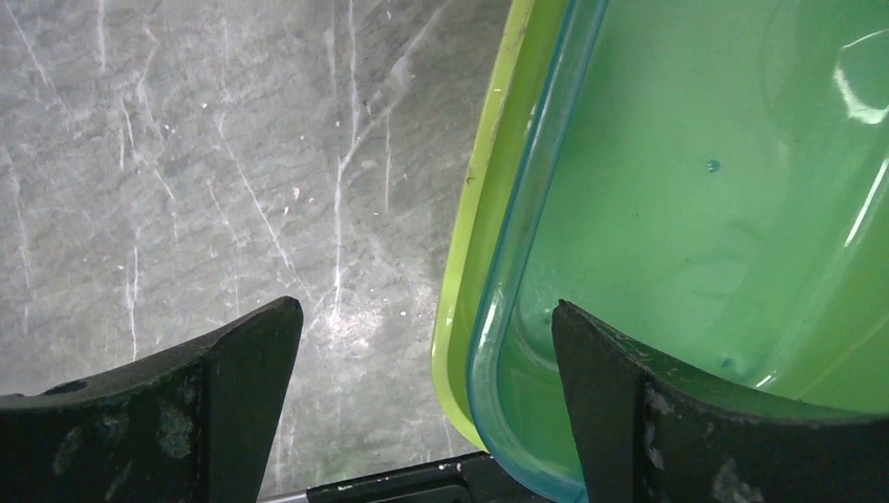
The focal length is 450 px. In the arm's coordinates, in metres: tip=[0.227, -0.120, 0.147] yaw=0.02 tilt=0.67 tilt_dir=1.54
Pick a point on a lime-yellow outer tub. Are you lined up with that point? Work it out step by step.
Lime-yellow outer tub: at (476, 219)
Where the gripper would land if lowered straight down: (426, 234)
Error right in the picture ≈ 0.022 m
Error up in the picture ≈ 0.022 m
Picture right, in the arm's axes = (cos(yaw), sin(yaw)) = (cos(0.02), sin(0.02)) = (1.000, 0.020)
Picture up, in the arm's axes = (-sin(yaw), cos(yaw)) = (-0.020, 1.000)
Move = error right · picture right + error up · picture up = 0.022 · (1.000, 0.020) + 0.022 · (-0.020, 1.000) = (0.022, 0.022) m
New position = tip + move = (0.227, -0.120) + (0.022, 0.022) = (0.249, -0.098) m
Distance to move = √(0.022² + 0.022²) = 0.031 m
Lined up (within 0.02 m)? 0.031 ≥ 0.02, so no
